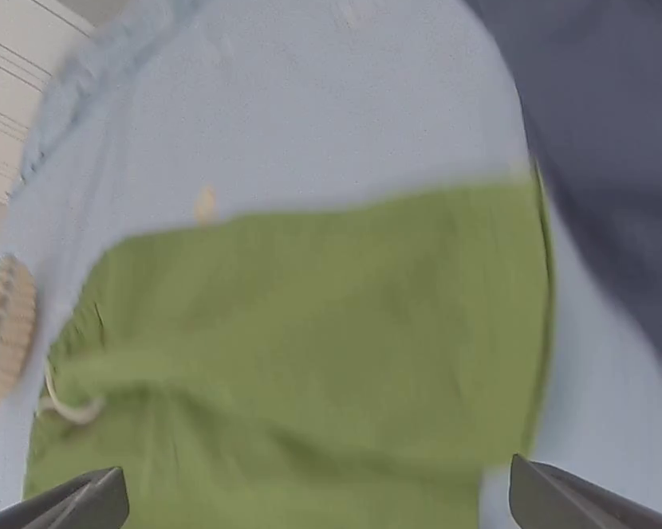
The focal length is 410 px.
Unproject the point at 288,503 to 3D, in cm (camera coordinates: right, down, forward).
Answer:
(-2.3, 13.6, 21.4)

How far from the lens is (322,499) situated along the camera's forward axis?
0.669ft

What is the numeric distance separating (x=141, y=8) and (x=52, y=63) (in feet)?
3.098

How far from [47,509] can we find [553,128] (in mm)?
242

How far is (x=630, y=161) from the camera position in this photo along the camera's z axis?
162 millimetres

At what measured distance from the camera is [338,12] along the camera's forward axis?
0.363 metres

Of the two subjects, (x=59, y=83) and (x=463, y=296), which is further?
(x=59, y=83)

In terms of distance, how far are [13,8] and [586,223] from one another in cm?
170.6

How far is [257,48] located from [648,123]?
1.307 ft

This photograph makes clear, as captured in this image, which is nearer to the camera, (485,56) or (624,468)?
(624,468)

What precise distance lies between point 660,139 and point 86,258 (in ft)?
2.048

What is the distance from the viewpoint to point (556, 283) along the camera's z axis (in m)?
0.184

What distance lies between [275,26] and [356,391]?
41.2 cm

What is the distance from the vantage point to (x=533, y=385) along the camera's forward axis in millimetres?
152

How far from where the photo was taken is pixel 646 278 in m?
0.152

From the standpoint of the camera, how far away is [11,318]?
0.509 metres

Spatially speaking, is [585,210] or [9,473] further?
[9,473]

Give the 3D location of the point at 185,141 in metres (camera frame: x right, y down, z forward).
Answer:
(-0.171, -0.146, 0.458)

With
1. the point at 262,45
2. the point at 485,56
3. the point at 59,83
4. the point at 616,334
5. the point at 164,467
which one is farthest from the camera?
the point at 59,83

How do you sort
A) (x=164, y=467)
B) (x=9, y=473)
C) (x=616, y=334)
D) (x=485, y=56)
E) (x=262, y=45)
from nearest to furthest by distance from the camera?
(x=616, y=334) → (x=485, y=56) → (x=164, y=467) → (x=262, y=45) → (x=9, y=473)

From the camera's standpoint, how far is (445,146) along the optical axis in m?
0.245

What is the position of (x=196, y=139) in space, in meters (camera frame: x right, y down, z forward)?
(-0.151, -0.143, 0.442)

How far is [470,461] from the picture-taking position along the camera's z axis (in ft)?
0.529
